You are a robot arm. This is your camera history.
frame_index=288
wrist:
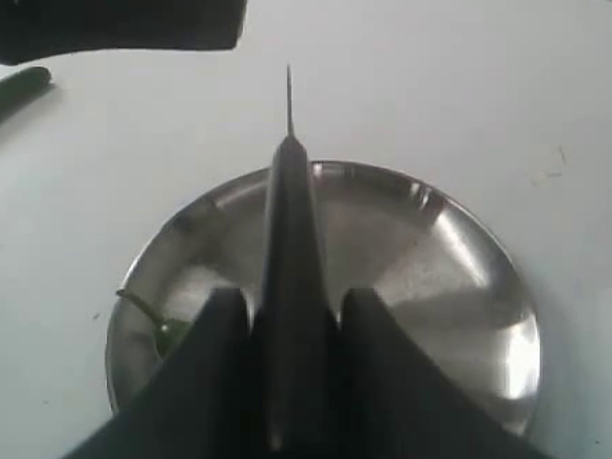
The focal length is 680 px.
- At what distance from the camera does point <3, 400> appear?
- roughly 413 millimeters
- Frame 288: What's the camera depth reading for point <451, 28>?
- roughly 663 millimeters
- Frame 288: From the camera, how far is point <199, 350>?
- roughly 93 millimeters
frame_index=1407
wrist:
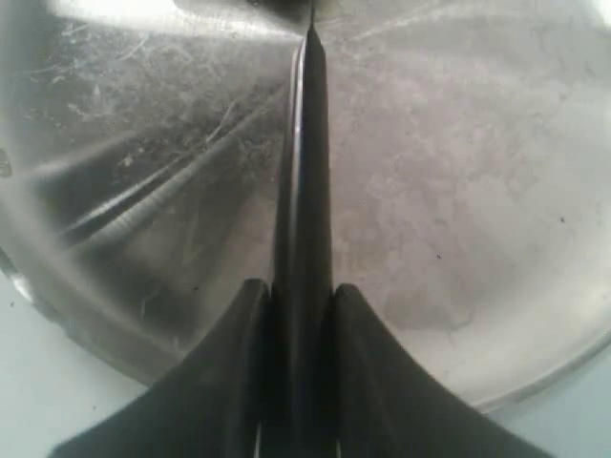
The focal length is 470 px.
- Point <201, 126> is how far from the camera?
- roughly 156 millimeters
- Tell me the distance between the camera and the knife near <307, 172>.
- roughly 131 millimeters
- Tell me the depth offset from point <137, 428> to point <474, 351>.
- roughly 76 millimeters
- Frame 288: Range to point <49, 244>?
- roughly 488 millimeters
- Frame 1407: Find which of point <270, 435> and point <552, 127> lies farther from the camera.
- point <552, 127>
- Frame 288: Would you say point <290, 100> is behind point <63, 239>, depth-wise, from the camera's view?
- yes
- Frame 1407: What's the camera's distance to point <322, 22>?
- roughly 175 millimeters
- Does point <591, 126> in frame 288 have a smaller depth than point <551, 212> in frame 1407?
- no
